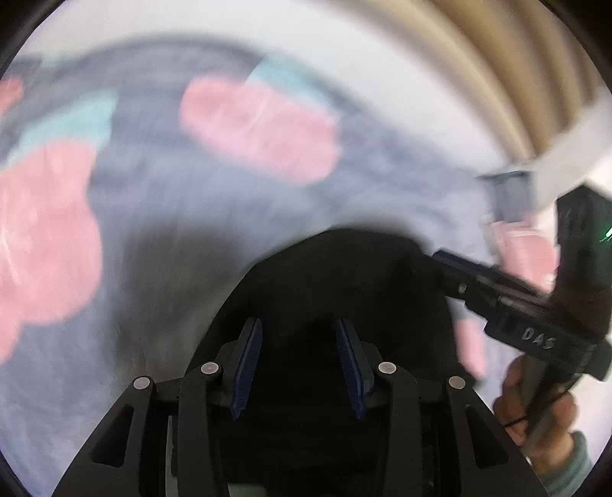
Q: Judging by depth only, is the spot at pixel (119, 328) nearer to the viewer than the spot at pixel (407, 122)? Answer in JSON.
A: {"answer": true}
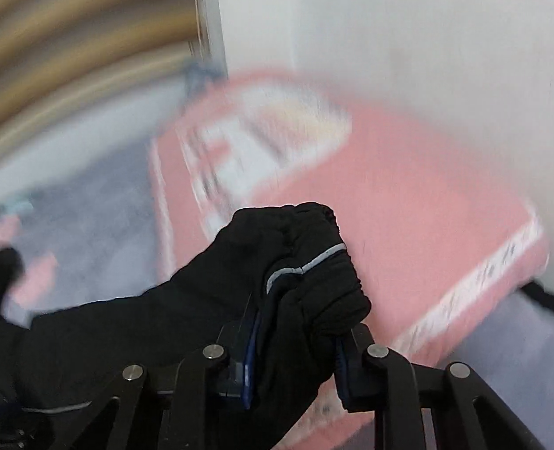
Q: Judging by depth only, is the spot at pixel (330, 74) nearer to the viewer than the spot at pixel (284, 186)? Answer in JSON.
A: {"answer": false}
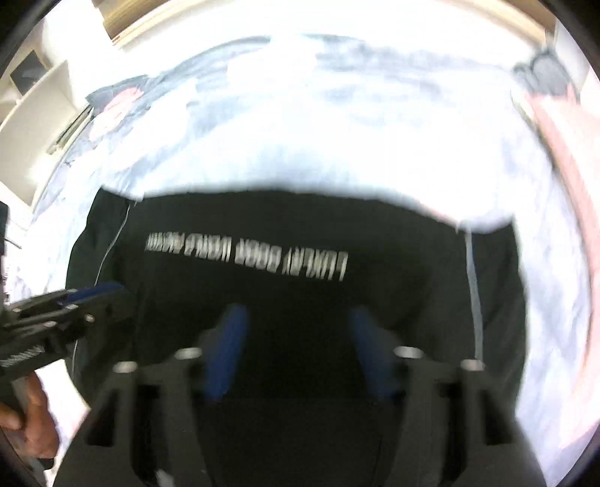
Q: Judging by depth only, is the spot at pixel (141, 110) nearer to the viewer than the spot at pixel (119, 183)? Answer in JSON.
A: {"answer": false}
